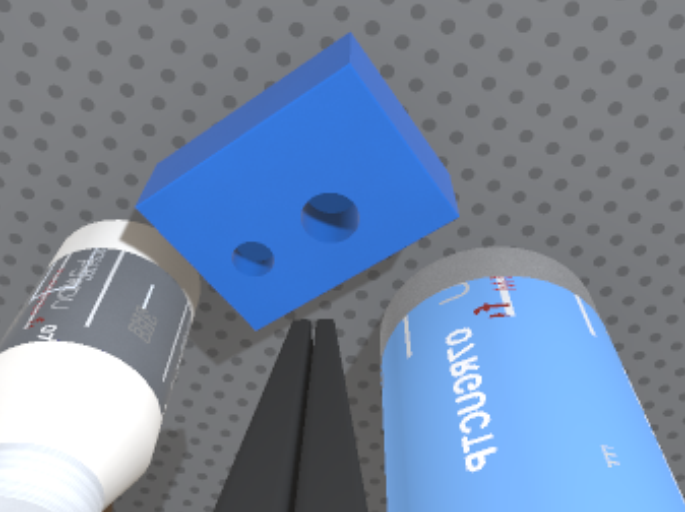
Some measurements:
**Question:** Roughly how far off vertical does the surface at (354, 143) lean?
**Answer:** 90 deg

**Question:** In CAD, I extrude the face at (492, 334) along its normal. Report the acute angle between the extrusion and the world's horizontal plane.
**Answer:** 0 deg

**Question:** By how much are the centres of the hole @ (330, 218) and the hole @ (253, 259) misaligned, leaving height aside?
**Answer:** 0.024 m

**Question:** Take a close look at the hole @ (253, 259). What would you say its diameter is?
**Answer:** 0.011 m

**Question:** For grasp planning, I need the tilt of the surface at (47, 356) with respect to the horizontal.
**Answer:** 90 deg

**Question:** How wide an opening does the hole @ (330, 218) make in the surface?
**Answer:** 0.015 m

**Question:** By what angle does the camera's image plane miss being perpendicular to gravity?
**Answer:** 34 deg

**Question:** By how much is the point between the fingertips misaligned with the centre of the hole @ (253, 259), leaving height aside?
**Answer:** 0.023 m

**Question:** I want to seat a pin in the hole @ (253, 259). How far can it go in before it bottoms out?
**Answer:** 0.007 m

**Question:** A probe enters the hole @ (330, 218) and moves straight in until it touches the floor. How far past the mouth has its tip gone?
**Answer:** 0.015 m

